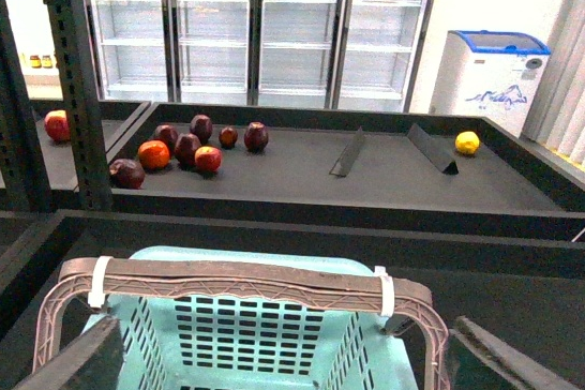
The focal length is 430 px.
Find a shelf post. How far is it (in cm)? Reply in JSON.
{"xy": [78, 79], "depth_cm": 71.3}
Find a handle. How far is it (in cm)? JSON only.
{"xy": [171, 280], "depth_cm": 29.5}
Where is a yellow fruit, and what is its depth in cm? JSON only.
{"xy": [467, 143], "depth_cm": 132.8}
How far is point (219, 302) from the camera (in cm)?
53.8
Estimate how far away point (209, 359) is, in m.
0.585
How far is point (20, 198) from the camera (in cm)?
86.2
